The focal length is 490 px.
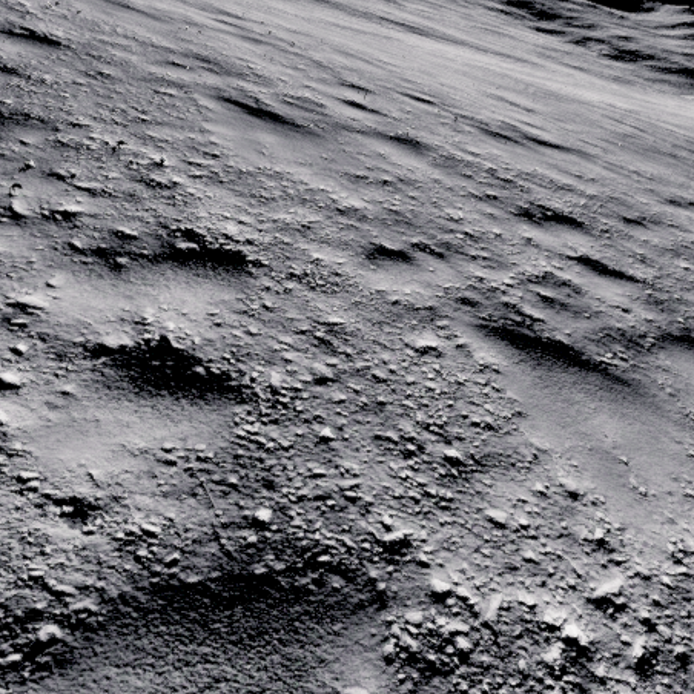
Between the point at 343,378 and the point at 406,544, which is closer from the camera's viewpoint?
the point at 406,544

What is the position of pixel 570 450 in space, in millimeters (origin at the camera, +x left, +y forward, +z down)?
(-1221, 2542, 567)

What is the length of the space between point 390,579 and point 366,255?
246 cm

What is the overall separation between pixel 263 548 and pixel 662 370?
10.3ft

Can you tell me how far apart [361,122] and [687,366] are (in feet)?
15.6

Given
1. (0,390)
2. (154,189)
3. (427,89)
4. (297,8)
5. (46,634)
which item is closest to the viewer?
(46,634)

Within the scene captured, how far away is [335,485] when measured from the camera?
2062mm

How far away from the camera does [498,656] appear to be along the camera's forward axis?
164 centimetres

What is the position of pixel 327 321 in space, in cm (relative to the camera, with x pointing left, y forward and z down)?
(10, 295, -14)

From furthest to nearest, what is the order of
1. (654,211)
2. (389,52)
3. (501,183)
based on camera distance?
(389,52) > (654,211) > (501,183)

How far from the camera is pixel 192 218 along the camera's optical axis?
351 cm

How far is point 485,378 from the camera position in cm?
287

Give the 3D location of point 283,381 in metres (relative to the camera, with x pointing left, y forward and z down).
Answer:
(0.31, 2.48, 0.18)

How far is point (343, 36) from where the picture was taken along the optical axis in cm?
1302

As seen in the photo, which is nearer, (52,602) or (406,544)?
(52,602)

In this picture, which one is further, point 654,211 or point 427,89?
point 427,89

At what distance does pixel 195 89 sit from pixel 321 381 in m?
4.46

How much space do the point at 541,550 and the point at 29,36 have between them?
6664 mm

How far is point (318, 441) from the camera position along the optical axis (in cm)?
223

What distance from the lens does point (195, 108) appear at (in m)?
5.18

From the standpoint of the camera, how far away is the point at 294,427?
7.43ft

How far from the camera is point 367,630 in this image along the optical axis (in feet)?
5.35

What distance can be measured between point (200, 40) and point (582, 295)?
6.48m
